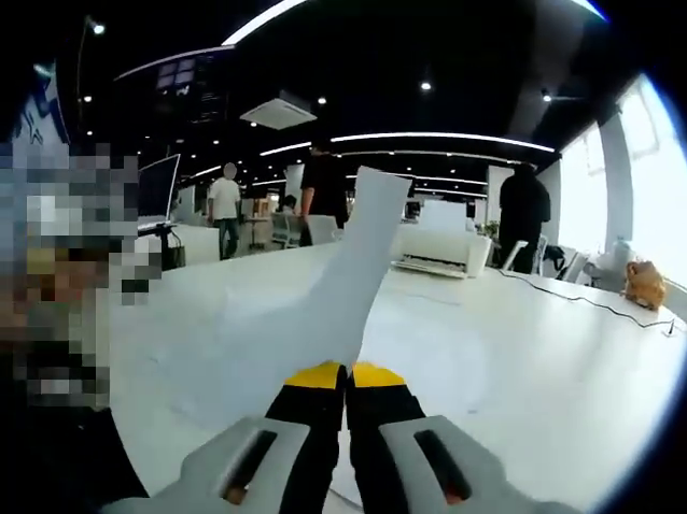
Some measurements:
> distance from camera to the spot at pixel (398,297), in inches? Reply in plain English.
Relative to the camera, the spot at pixel (398,297) sits at a depth of 19.5 in.
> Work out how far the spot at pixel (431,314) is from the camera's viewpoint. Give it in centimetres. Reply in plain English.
The camera sees the spot at pixel (431,314) at a depth of 40.0 cm.
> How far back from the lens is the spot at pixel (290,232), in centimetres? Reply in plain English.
The spot at pixel (290,232) is at a depth of 347.8 cm.
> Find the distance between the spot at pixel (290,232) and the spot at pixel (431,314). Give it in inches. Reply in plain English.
The spot at pixel (431,314) lies at a distance from the spot at pixel (290,232) of about 128.9 in.
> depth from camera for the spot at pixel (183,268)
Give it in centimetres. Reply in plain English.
In this image, the depth of the spot at pixel (183,268) is roughly 57.8 cm.
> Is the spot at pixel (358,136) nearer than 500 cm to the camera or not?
Yes.
